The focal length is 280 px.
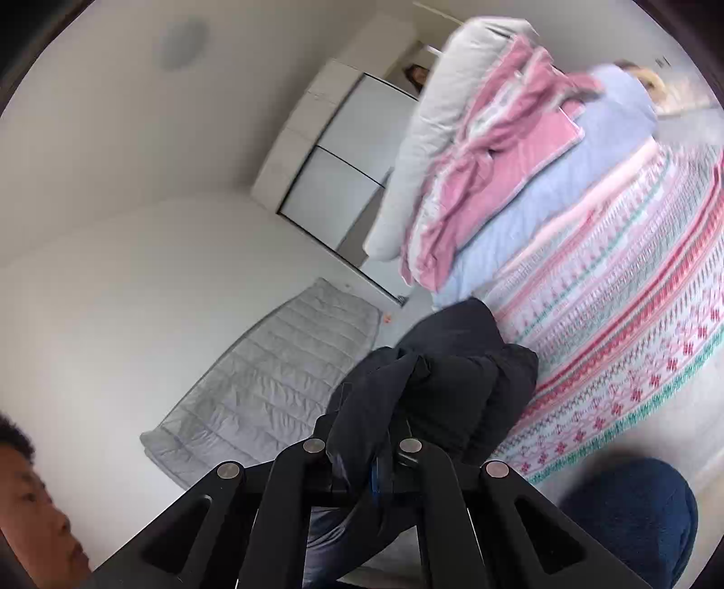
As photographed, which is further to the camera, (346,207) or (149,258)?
(346,207)

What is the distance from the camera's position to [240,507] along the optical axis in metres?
0.057

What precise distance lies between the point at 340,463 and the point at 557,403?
0.366 meters

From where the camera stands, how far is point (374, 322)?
203.0 cm

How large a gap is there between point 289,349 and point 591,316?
1.404m

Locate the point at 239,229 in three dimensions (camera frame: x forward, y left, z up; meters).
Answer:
(2.151, 1.065, 0.735)

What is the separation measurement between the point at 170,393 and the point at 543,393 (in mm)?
1300

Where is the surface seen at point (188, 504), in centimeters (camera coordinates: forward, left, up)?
(4.7, 4.4, -4.8)

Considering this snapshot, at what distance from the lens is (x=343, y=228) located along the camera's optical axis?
2619 mm

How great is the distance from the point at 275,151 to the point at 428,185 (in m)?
2.410

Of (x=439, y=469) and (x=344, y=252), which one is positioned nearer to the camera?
(x=439, y=469)

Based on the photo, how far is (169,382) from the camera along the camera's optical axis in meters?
1.001

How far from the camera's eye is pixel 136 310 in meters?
1.103

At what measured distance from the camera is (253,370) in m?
1.274

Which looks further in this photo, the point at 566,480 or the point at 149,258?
the point at 149,258

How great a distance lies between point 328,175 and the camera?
96.02 inches

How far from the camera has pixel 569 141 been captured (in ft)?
1.201

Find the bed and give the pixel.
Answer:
[633, 317]
